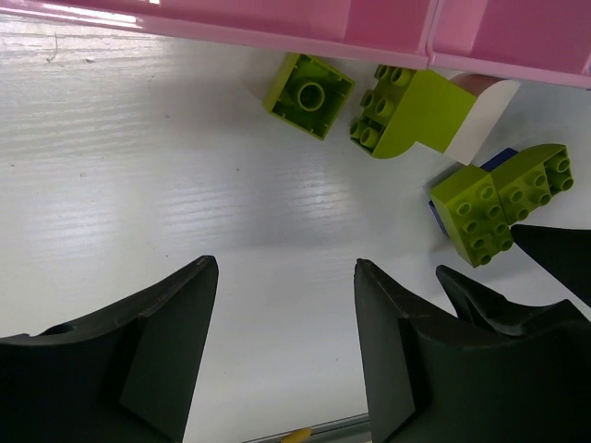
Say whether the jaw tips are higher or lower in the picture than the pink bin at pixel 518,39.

lower

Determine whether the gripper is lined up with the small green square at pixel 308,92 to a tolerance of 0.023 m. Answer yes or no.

no

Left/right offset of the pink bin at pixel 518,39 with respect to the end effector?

right by 0.109 m

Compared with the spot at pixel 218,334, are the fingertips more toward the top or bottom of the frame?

top

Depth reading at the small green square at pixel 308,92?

0.172 m

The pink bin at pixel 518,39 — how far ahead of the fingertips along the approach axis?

0.092 m

